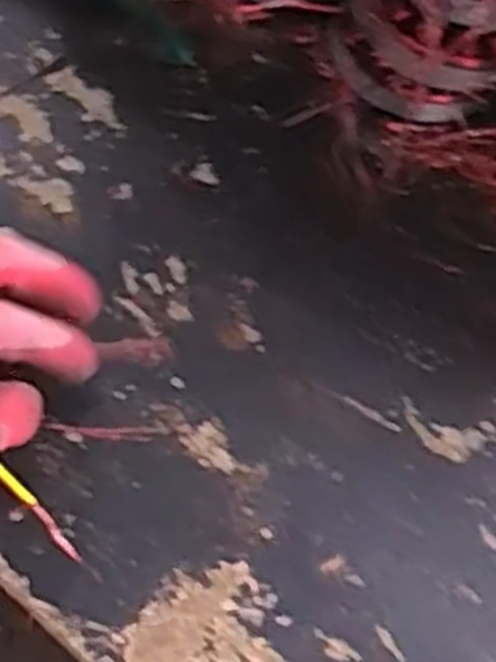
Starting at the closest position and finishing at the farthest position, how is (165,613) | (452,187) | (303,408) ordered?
(165,613), (303,408), (452,187)

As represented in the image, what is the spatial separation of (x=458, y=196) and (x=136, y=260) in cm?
15.7

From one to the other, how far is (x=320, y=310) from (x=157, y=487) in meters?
0.109

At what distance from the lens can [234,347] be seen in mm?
437

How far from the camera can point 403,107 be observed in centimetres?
47.6

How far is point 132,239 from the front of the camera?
0.447 m

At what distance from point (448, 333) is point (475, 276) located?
0.104 feet

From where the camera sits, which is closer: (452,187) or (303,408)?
(303,408)

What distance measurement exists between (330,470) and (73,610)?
0.119m

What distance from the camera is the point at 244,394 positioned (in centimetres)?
43.1

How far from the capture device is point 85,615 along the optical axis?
0.387 meters

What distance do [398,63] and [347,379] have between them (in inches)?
5.51

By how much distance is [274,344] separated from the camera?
441mm

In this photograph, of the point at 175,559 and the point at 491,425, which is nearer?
the point at 175,559

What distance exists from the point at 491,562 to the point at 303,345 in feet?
0.373

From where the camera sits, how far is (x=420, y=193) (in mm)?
475

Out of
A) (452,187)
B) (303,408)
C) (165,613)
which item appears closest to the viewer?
(165,613)

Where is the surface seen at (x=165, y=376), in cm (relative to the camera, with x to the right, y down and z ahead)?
(-3.6, 1.9, 42.6)

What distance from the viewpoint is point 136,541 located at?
0.401 meters

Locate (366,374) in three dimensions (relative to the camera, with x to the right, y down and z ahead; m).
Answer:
(0.050, 0.018, 0.443)

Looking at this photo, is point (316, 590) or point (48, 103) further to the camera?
point (48, 103)

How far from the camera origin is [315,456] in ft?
1.403

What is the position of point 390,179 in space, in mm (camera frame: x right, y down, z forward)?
(67, -72, 471)
